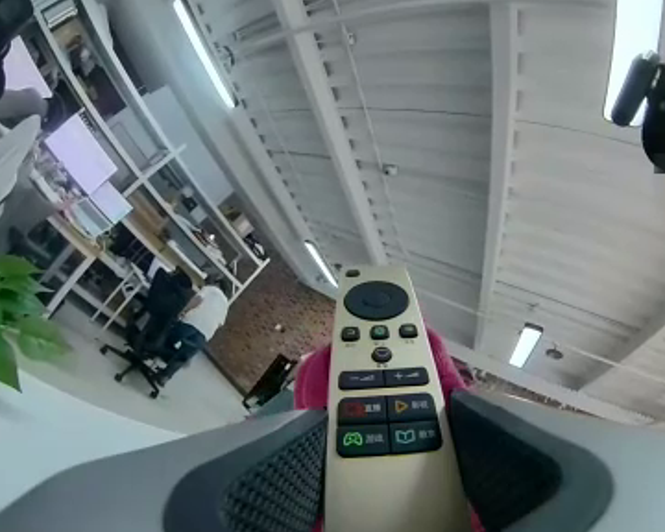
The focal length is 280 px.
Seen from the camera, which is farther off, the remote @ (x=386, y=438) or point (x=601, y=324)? The farther one is point (x=601, y=324).
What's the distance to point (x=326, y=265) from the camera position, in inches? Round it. Estimated at 179 inches.
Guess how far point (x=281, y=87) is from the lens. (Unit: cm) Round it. 256 centimeters from the camera.
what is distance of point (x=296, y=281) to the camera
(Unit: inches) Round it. Approximately 228 inches.
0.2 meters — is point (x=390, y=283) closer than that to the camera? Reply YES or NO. YES
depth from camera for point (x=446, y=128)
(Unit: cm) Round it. It's roughly 182 centimeters from the lens.
